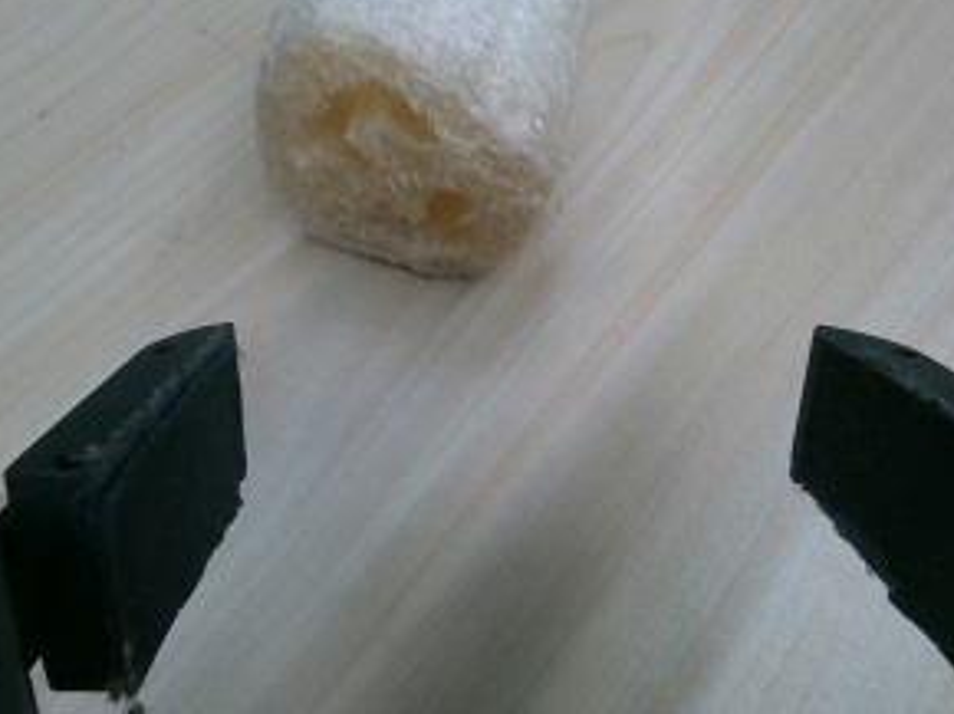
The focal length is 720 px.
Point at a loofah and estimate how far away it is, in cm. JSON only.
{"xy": [419, 93], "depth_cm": 11.7}
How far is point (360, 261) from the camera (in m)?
0.17
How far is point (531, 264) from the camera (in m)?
0.17
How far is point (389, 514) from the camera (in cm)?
14.4
